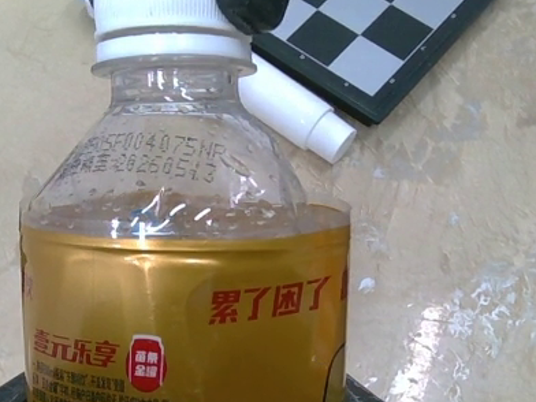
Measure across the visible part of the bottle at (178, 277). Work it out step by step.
Physical size ≈ 5.9 cm
Edges: (22, 277), (346, 277)
Apparent size = 346 − 22 = 324 px
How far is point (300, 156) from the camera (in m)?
0.35
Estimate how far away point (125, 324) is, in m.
0.08
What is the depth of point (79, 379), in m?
0.09
